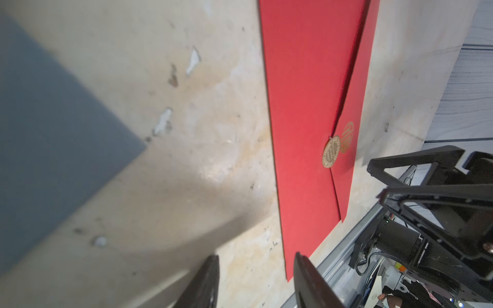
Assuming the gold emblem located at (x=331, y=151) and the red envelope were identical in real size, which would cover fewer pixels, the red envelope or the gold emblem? the gold emblem
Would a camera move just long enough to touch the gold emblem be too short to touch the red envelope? no
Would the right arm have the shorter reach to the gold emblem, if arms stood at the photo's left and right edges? yes
